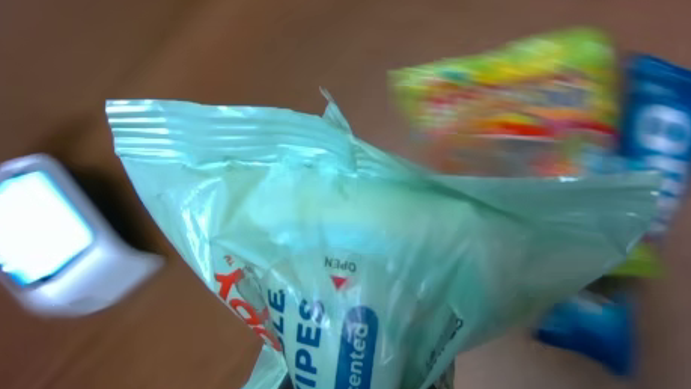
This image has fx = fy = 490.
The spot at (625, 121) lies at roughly 31.8 cm from the camera.
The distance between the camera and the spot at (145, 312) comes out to 42.8 cm.
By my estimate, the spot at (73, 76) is 44.2 cm from the camera.
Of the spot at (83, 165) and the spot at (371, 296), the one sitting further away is the spot at (83, 165).
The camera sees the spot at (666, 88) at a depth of 31.1 cm.
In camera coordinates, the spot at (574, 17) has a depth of 33.5 cm.
